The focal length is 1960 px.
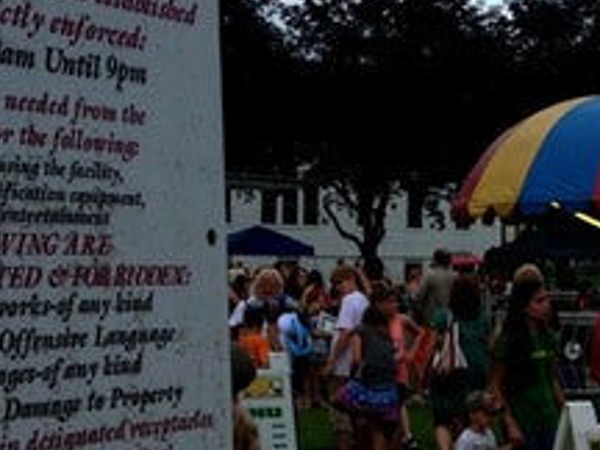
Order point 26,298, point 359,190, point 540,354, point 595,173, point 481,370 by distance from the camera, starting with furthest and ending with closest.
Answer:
point 359,190 → point 595,173 → point 481,370 → point 540,354 → point 26,298

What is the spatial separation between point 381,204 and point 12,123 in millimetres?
66951

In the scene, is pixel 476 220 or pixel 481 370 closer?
pixel 481 370

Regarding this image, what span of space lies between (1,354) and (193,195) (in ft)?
2.10

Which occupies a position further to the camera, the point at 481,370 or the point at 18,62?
the point at 481,370

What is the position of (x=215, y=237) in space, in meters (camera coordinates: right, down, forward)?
(-0.17, 0.03, 4.02)

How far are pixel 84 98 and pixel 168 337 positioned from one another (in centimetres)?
49

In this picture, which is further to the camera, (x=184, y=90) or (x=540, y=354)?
(x=540, y=354)

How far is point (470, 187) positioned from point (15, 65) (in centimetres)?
1913

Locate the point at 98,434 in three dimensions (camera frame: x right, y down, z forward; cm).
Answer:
(-36, 38, 366)

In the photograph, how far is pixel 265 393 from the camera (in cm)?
1292

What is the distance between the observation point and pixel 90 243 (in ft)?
12.0

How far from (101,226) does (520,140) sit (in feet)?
61.7

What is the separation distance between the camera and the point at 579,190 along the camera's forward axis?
67.2 ft

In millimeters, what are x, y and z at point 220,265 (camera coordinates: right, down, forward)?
(-157, 81, 4012)

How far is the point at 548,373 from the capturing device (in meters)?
12.1

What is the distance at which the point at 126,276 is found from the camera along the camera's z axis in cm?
375

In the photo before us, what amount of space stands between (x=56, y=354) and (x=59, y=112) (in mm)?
437

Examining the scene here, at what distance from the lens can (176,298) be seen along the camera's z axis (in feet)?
12.7

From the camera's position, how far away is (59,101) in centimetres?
363

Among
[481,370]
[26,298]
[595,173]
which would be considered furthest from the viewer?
[595,173]

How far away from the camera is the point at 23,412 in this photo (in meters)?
3.50

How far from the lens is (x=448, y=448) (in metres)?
14.7
